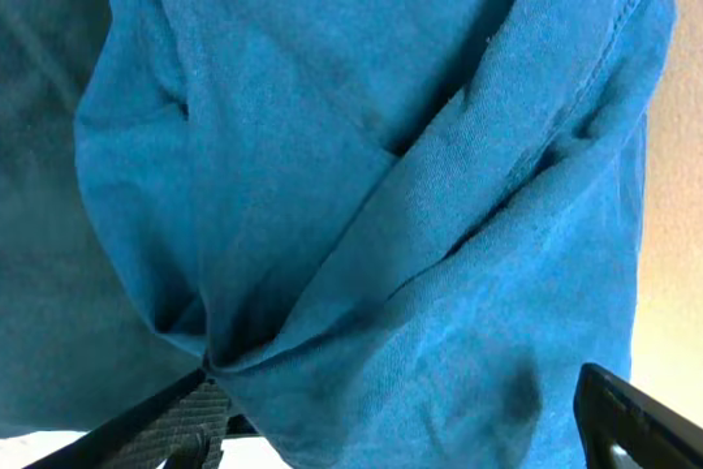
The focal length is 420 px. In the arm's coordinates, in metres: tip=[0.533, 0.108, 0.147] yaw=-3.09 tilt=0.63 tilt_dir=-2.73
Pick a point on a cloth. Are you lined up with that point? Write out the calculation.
Cloth: pixel (359, 163)
Where the gripper would land if lowered straight down: (380, 366)
Gap right in the image: about 0.006 m (as if seen from straight overhead; perspective puts the point's pixel left of the landing spot)
Gap up in the image: about 0.047 m
Image right, in the arm's axes = (cos(yaw), sin(yaw)) = (cos(-3.09), sin(-3.09)) = (-0.999, -0.052)
Image up, in the arm's axes = (-sin(yaw), cos(yaw)) = (0.052, -0.999)
Move = gap right * image right + gap up * image up = 0.006 * (-0.999, -0.052) + 0.047 * (0.052, -0.999) = (-0.004, -0.047) m
Goal = tip + move = (0.533, 0.108) + (-0.004, -0.047) = (0.529, 0.061) m
Distance to move = sqrt((-0.004)^2 + (-0.047)^2) = 0.047 m
Lined up (within 0.02 m)? 0.047 >= 0.02, so no
